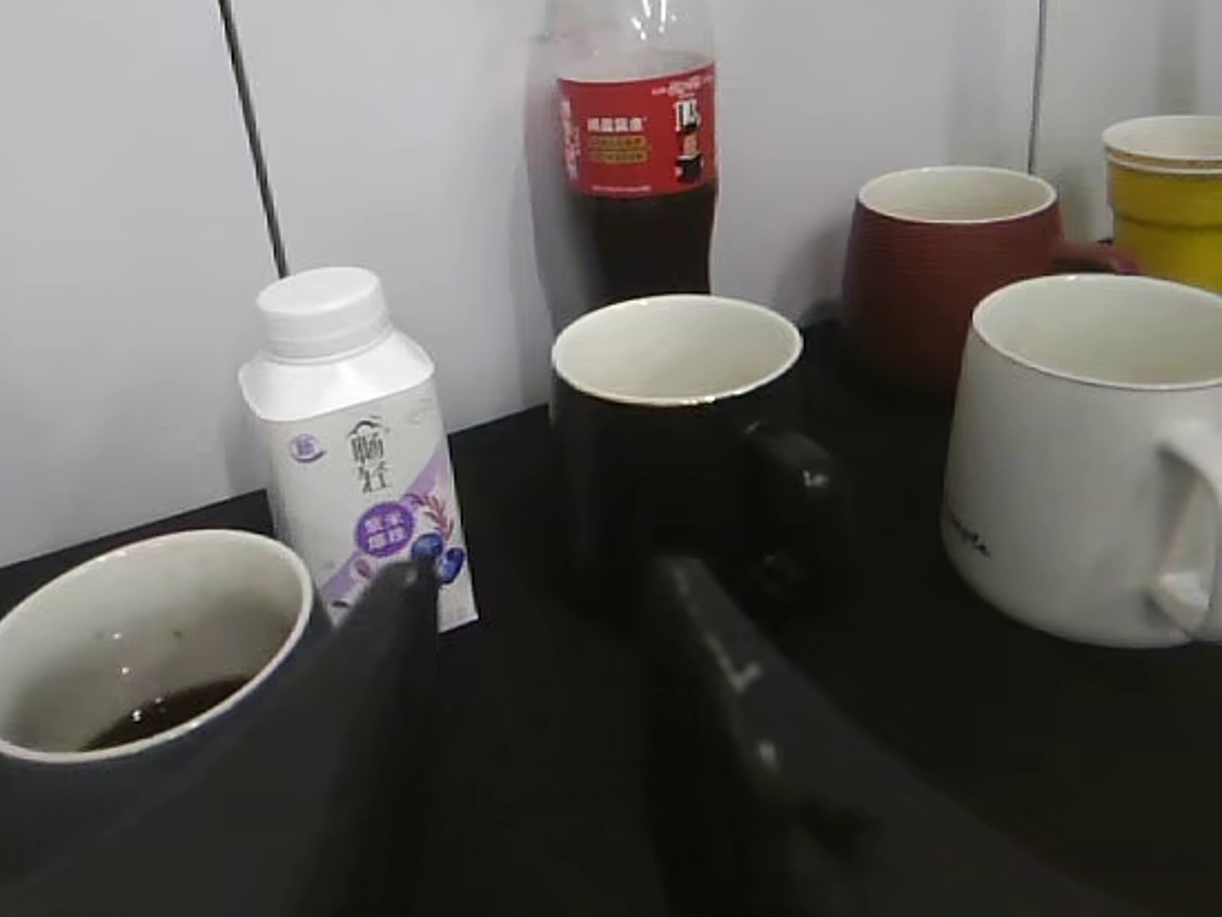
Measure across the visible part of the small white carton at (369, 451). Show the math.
True size ≈ 5.5 cm
Opposite edges: (269, 471), (446, 437)
Size in pixels = √((446 - 269)² + (471 - 437)²) = 180 px
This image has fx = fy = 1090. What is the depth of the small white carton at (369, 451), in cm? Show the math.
Depth = focal length · true size / size in pixels = 1090 · 5.5 / 180 = 33.3 cm
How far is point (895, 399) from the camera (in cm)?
47.5
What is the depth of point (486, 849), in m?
0.28
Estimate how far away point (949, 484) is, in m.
0.36
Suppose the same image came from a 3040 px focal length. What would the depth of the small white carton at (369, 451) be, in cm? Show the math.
Depth = focal length · true size / size in pixels = 3040 · 5.5 / 180 = 92.9 cm
